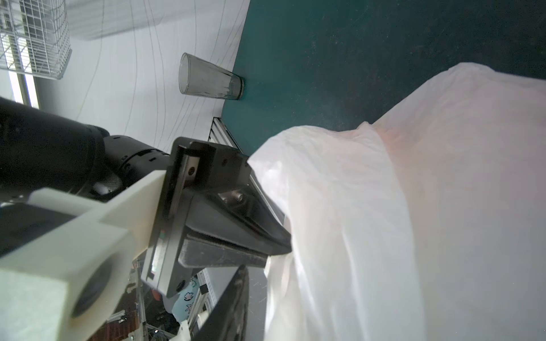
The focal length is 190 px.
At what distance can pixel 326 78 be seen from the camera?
317 millimetres

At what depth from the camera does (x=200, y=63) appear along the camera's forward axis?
43.8cm

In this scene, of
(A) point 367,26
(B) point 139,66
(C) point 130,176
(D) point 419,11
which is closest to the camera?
(C) point 130,176

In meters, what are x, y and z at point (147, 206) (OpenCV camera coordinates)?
(-0.074, 0.021, 0.107)

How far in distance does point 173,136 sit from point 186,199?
62.2cm

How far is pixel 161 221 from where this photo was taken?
12.2 centimetres

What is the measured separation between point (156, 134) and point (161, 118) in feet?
0.198

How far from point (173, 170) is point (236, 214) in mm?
49

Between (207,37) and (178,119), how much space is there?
0.816 ft

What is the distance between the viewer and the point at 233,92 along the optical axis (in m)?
0.516

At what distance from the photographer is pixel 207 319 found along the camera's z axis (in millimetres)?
62

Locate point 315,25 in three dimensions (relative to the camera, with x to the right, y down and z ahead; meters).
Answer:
(0.064, -0.231, 0.336)

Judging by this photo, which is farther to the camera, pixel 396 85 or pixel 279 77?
pixel 279 77

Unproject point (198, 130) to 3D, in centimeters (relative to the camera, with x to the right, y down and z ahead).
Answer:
(-28.4, -12.0, 68.0)

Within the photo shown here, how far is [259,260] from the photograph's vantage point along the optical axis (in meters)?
0.111

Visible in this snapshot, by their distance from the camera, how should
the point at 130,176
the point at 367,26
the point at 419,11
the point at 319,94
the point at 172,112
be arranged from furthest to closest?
1. the point at 172,112
2. the point at 319,94
3. the point at 367,26
4. the point at 419,11
5. the point at 130,176

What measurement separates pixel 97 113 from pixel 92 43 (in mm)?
168

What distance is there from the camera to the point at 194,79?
437mm

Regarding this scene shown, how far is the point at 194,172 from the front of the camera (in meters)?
0.130

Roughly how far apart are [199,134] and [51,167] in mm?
604

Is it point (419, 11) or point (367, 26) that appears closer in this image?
point (419, 11)

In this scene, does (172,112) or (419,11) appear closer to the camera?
(419,11)

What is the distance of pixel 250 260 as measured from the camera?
113 mm
